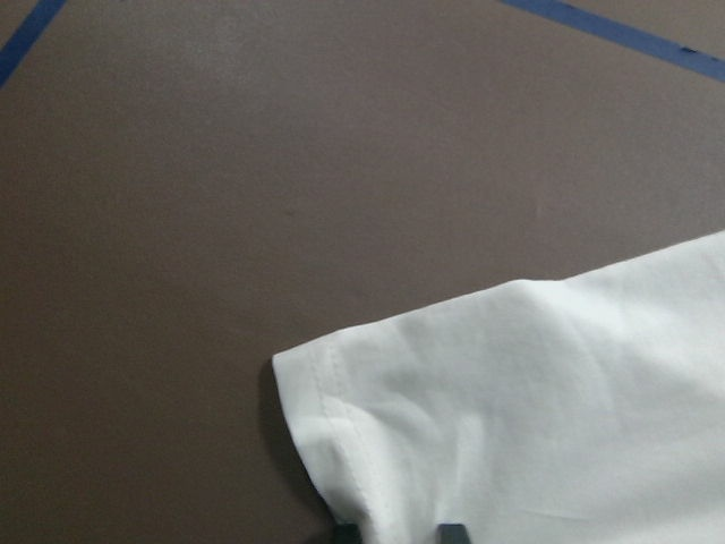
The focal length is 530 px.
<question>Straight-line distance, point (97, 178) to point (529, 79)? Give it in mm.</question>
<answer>161 millimeters</answer>
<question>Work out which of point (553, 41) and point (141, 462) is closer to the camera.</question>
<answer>Point (141, 462)</answer>
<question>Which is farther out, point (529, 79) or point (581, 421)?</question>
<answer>Point (529, 79)</answer>
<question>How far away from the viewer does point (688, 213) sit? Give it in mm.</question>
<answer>183 millimeters</answer>
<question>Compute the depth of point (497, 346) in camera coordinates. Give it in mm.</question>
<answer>164 millimeters</answer>
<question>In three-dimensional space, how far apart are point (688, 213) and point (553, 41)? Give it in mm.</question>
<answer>82 millimeters</answer>
